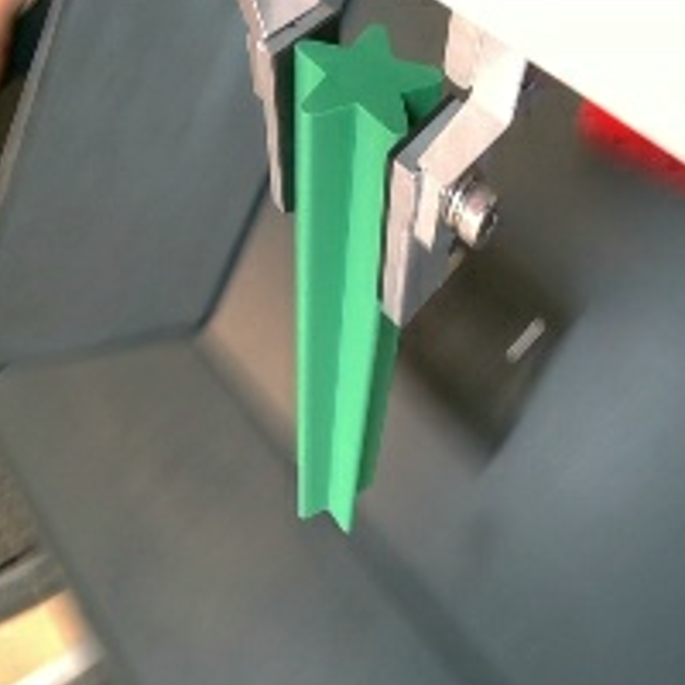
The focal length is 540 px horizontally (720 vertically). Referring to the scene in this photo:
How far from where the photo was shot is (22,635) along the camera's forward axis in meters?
0.936

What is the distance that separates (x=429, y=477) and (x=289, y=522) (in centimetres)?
13.0

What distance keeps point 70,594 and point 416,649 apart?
295 millimetres

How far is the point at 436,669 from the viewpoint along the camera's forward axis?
44.2 cm

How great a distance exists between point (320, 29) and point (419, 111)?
0.029 m

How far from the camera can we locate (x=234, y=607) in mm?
451

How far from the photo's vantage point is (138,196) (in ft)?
1.671

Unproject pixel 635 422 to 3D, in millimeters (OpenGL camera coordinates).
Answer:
(215, -44, -396)

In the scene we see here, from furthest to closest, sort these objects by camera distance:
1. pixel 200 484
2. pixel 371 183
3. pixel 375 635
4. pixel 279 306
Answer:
1. pixel 279 306
2. pixel 200 484
3. pixel 375 635
4. pixel 371 183

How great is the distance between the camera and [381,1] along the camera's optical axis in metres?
0.476

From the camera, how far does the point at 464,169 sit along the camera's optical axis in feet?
0.344

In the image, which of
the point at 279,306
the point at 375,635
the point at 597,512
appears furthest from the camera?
the point at 279,306

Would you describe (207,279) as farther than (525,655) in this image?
Yes

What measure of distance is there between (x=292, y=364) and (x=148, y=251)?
168 mm

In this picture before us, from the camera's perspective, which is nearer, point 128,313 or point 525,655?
point 525,655

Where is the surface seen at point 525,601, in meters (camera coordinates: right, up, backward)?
(0.147, -0.156, -0.431)

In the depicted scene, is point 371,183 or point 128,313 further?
point 128,313

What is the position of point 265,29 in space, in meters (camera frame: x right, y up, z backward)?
(-0.018, 0.056, -0.125)

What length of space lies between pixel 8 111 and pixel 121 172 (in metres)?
0.527

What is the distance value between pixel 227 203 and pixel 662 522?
1.383 feet

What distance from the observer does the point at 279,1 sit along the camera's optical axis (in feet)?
0.408

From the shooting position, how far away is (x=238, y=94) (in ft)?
1.621

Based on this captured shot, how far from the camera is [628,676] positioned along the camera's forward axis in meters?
0.400
